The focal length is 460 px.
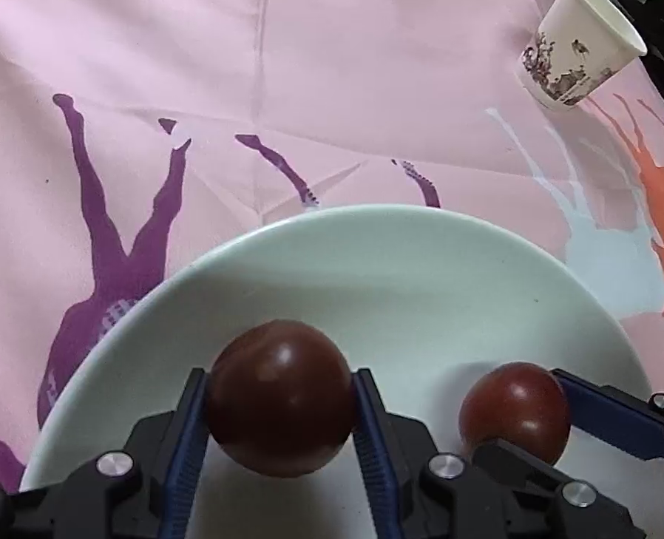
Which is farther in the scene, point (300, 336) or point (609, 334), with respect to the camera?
point (609, 334)

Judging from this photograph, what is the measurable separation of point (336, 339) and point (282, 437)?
5.9cm

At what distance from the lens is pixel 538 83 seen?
0.900 feet

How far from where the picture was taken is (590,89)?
0.260m

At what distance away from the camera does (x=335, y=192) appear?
0.191m

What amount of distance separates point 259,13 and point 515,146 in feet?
0.548

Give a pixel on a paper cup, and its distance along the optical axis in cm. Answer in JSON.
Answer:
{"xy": [579, 41], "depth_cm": 23.1}

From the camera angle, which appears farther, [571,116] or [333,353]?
[571,116]

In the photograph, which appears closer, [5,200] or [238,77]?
[5,200]

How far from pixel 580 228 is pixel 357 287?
160 mm

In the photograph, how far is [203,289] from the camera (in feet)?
0.416

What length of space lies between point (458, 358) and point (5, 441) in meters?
0.164

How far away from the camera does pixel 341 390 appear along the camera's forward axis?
0.107 meters

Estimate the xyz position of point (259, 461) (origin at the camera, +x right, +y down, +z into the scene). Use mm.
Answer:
(-16, 46, 101)

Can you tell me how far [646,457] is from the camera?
12.1cm

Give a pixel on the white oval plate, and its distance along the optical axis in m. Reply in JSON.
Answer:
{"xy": [353, 253], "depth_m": 0.152}

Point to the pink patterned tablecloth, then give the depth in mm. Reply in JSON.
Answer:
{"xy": [204, 15], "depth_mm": 219}

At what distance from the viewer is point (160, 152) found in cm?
17.1

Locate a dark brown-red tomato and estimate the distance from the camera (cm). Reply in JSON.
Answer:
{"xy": [276, 395], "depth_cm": 9.7}

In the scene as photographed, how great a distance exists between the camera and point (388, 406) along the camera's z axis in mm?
156

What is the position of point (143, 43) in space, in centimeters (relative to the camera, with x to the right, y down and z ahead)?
(-9.4, -11.7, 19.9)
